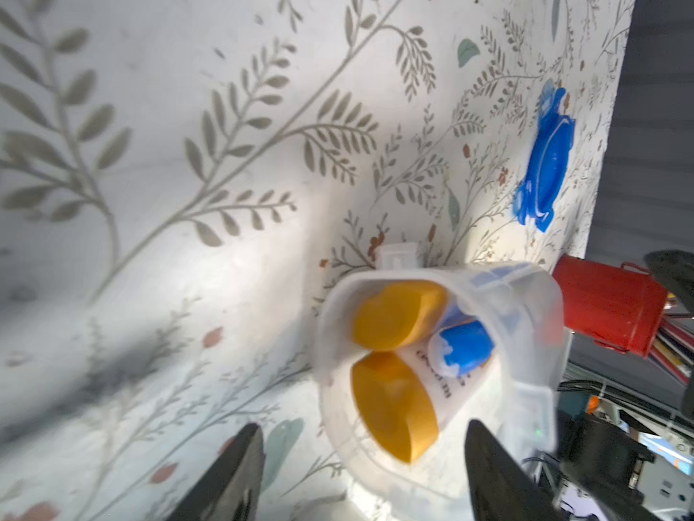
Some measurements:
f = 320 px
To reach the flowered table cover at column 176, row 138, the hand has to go left.
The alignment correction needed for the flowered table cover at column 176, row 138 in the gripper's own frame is 4.7 centimeters to the left and 7.5 centimeters up.
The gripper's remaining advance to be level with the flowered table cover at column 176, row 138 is 2.5 centimeters.
